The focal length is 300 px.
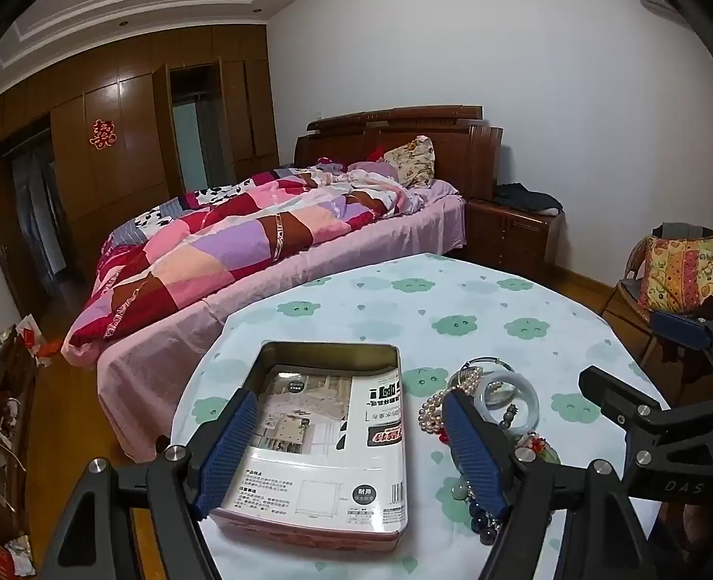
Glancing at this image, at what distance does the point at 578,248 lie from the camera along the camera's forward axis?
1495mm

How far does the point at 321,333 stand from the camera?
1.303ft

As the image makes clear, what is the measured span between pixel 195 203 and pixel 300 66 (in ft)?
6.75

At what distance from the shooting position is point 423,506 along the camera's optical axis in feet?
0.61

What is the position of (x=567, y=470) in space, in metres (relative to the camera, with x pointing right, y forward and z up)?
(0.064, 0.060, -0.052)

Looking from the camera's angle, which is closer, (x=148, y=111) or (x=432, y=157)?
(x=432, y=157)

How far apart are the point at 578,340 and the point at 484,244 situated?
1422 mm

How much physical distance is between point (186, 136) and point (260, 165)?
1.19 meters

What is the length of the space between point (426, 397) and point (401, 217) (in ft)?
3.98

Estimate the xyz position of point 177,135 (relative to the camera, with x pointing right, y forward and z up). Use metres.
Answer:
(-2.269, 2.962, 2.051)

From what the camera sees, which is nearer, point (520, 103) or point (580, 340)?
point (580, 340)

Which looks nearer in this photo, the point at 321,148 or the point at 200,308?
the point at 200,308

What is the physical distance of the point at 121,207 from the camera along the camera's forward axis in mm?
2254

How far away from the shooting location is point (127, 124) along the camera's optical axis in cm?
198.1

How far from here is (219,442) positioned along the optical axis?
0.07 meters

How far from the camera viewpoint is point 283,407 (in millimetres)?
284

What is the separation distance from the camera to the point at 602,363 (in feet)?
0.91

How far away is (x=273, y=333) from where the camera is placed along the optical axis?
40.0cm

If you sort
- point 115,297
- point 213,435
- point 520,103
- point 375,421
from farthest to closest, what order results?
1. point 520,103
2. point 115,297
3. point 375,421
4. point 213,435

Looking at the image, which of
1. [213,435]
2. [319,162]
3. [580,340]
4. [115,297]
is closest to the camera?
[213,435]

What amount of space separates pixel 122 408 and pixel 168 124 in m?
2.81

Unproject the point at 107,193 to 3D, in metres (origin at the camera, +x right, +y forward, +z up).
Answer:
(-2.474, 2.086, 1.036)

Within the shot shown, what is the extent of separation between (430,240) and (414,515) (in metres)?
1.39
